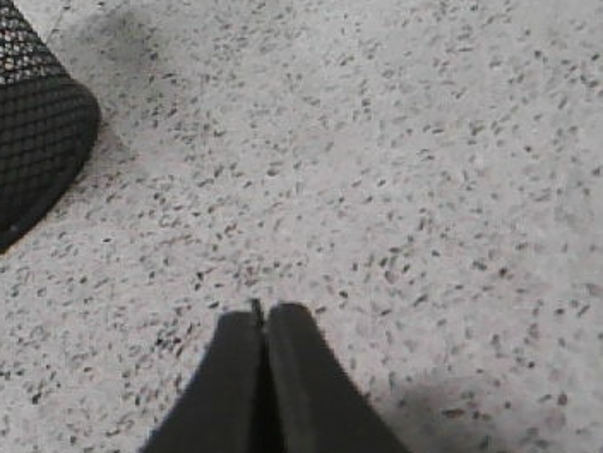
The depth of pixel [480, 134] is 17 cm.
The distance separating pixel [110, 388] and pixel [478, 436] is roughly 8 cm.
The camera sees pixel [110, 388] at a depth of 17 cm.
The distance from pixel [480, 134] to pixel [591, 304] is 5 cm.
Along the camera's viewing axis, pixel [591, 304] is 14 cm out.
